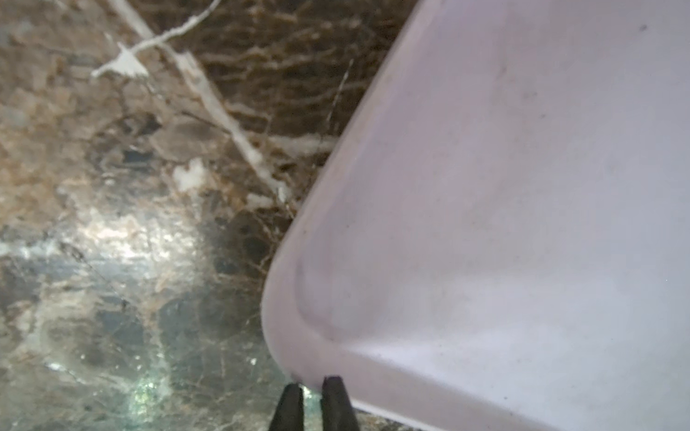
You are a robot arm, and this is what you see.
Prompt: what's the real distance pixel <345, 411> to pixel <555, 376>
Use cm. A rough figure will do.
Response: Just about 10 cm.

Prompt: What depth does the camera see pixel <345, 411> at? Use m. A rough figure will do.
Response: It's about 0.08 m away.

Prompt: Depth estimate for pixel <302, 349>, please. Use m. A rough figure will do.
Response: It's roughly 0.10 m from the lens.

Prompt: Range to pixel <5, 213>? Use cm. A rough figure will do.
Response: Pixel <5, 213> sits about 7 cm away.

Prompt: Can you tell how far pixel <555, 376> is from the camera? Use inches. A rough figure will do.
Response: I'd estimate 5 in.

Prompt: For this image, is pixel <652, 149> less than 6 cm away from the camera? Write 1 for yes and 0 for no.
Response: 0

